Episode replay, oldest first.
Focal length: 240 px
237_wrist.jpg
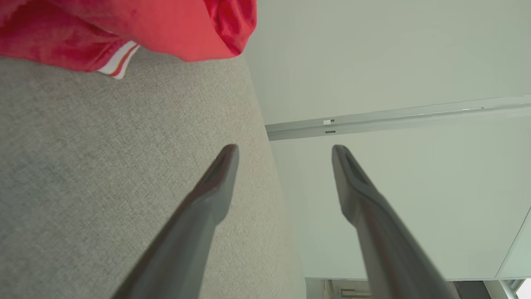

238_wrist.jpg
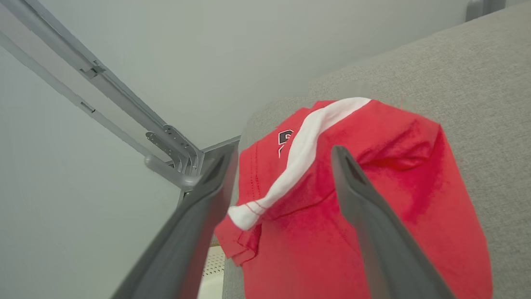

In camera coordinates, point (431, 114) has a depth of 252 mm.
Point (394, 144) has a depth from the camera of 174 mm.
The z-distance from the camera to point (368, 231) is 68 mm.
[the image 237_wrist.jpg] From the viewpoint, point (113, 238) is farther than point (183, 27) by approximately 40 mm.
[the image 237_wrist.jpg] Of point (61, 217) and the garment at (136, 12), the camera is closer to the garment at (136, 12).
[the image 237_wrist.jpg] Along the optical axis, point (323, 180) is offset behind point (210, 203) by 835 mm.
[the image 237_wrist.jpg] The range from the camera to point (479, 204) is 806 mm.
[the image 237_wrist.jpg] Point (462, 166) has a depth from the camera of 746 mm.
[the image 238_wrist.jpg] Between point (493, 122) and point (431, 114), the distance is 56 mm.
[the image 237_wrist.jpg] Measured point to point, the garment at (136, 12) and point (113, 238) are 133 mm apart.
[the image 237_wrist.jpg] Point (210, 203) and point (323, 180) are 877 mm apart.
